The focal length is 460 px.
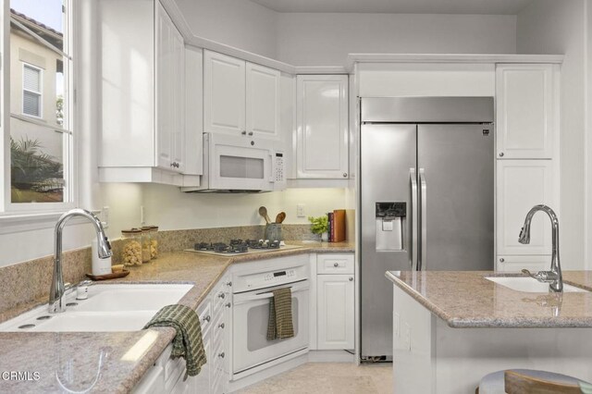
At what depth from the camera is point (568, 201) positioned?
3490 millimetres

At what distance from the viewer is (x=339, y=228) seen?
13.1 ft

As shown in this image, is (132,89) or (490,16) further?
(490,16)

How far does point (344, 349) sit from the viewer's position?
3.56 metres

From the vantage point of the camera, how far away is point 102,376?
100cm

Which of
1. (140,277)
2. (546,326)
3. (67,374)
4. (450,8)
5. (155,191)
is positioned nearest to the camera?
(67,374)

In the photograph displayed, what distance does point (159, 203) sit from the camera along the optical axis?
3359 millimetres

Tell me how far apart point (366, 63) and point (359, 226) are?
1259mm

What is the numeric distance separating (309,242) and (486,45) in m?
2.46

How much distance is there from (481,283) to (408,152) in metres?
1.58

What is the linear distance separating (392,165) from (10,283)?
2.60 m

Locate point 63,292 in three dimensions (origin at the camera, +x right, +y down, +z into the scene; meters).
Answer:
(-0.84, 0.35, 1.65)

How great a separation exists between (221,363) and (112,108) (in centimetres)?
151

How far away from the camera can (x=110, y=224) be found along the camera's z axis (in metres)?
2.64

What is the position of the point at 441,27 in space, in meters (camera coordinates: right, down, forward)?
(1.35, -1.58, 4.25)

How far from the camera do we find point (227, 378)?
2.79 m

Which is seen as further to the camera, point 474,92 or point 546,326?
point 474,92

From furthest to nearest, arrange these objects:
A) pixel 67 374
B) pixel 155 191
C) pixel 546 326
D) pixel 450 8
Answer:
pixel 450 8
pixel 155 191
pixel 546 326
pixel 67 374

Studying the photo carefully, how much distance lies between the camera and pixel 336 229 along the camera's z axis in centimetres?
397

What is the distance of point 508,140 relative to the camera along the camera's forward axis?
3.57m

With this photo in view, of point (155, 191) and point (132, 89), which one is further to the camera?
point (155, 191)

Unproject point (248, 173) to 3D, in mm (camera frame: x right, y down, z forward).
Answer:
(-358, -177, 3439)

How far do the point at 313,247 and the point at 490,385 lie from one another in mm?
2097
